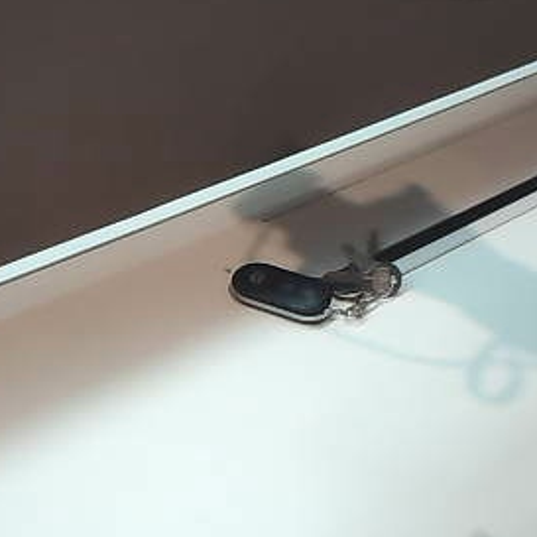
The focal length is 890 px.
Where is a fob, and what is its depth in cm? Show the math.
Location: (284, 292)
Edge pixels: (234, 279), (330, 306)
Span in pixels = sqrt((330 - 234)^2 + (306 - 279)^2) = 100 px
True span ≈ 6.8 cm
Depth = focal length * true span / span in pixels = 890 * 6.8 / 100 = 60.5 cm
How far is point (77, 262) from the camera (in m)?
0.62
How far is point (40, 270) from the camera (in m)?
0.61
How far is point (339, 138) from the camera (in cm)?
73.6
